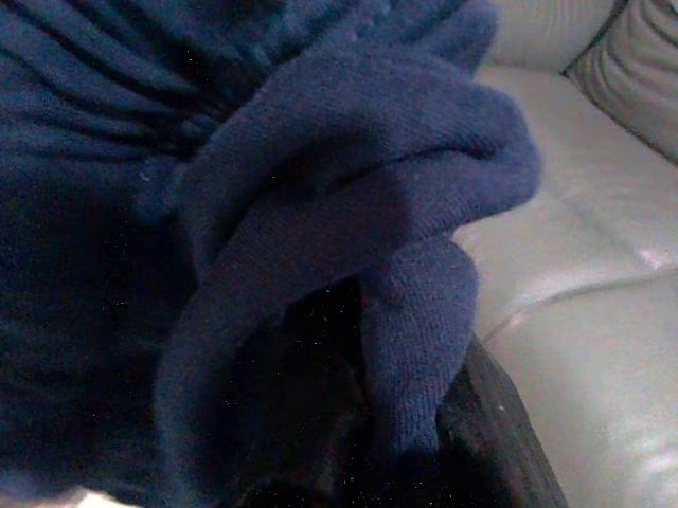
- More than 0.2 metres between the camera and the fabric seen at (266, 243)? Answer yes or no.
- No.
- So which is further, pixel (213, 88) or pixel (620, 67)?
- Pixel (620, 67).
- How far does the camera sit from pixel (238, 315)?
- 0.068 metres.
